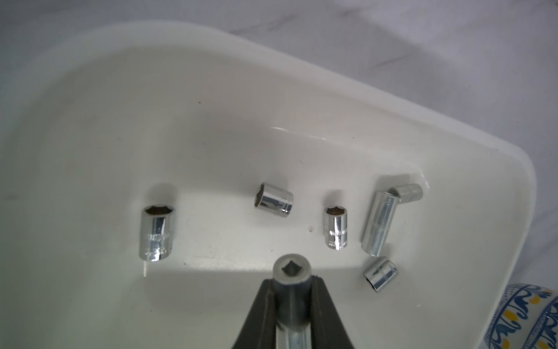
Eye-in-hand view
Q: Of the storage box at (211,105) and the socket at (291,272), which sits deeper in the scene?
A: the storage box
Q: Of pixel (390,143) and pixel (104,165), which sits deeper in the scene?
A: pixel (390,143)
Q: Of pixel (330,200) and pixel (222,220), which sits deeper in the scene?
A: pixel (330,200)
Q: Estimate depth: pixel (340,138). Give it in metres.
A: around 0.135 metres
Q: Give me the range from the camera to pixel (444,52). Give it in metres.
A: around 0.149 metres
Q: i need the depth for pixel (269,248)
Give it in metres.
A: around 0.140 metres
